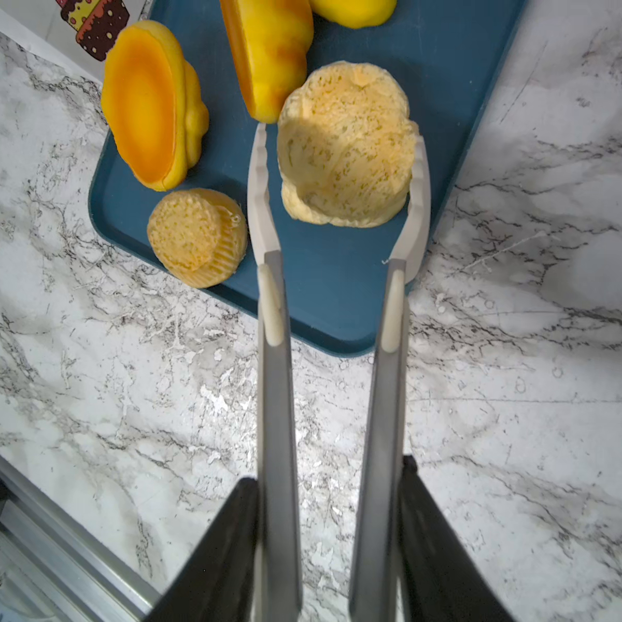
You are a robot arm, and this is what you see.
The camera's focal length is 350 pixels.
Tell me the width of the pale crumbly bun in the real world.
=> 7.2 cm
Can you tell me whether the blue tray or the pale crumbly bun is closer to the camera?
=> the pale crumbly bun
